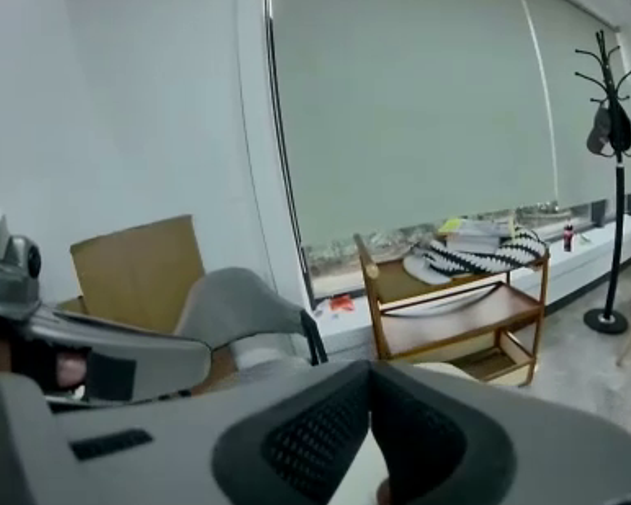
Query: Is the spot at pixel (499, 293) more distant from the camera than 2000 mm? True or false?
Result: False.
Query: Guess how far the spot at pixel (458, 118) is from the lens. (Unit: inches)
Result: Around 42.8 in.
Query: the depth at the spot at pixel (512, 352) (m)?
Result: 0.944 m from the camera.
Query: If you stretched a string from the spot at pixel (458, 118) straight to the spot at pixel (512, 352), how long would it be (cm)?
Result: roughly 127.8 cm
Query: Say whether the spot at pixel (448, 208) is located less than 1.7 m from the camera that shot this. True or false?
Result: True.
